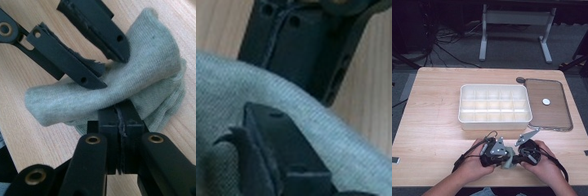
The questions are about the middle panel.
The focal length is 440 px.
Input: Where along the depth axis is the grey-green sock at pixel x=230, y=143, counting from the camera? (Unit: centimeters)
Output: About 9.6 cm.
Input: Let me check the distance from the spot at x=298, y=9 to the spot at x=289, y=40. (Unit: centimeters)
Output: About 0.8 cm.
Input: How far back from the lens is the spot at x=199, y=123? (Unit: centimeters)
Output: About 9.6 cm.
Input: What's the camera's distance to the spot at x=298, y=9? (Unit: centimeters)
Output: About 10.9 cm.
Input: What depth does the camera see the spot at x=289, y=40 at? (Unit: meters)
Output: About 0.106 m.
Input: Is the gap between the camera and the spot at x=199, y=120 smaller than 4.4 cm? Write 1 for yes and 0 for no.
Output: 0
